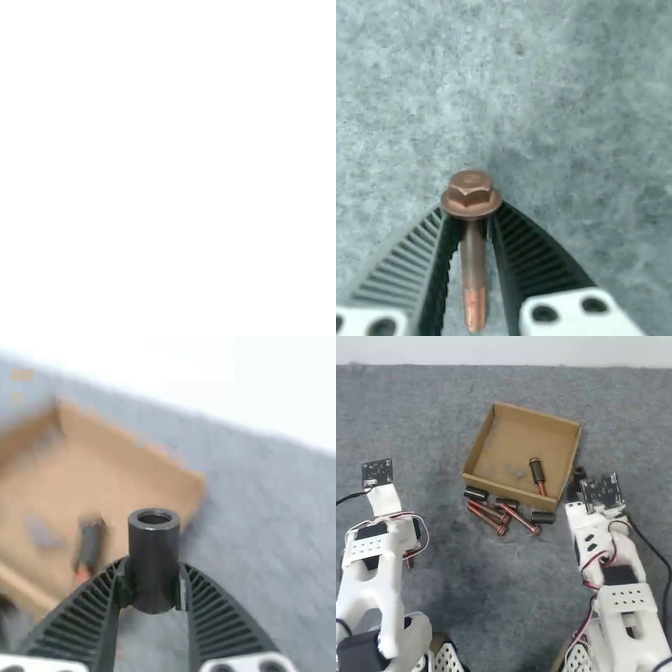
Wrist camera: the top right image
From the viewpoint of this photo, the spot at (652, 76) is 14.3 centimetres away.
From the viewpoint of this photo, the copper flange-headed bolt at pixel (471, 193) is 11.0 centimetres away.
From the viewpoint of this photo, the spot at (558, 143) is 14.3 centimetres away.
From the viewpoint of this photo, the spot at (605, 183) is 14.4 centimetres away.
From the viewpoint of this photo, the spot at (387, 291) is 8.1 centimetres away.
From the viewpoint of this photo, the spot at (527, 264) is 9.2 centimetres away.
